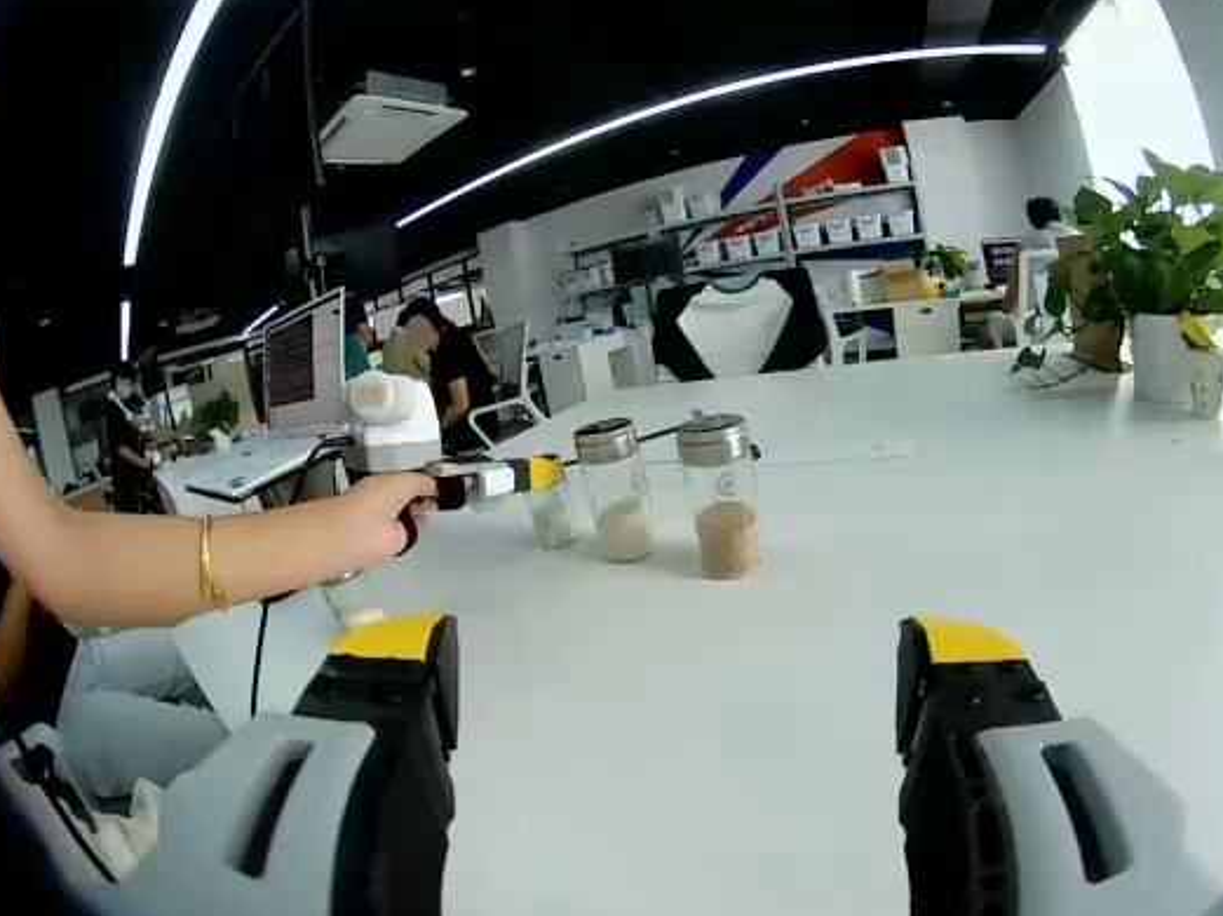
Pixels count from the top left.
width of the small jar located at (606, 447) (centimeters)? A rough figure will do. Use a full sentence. A grasp on the small jar located at (606, 447) requires a jaw opening of about 5 centimeters.
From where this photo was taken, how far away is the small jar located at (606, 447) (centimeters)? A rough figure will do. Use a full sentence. The small jar located at (606, 447) is at a depth of 40 centimeters.
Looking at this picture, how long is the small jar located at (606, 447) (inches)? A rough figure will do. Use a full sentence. The real-world length of the small jar located at (606, 447) comes to approximately 5 inches.
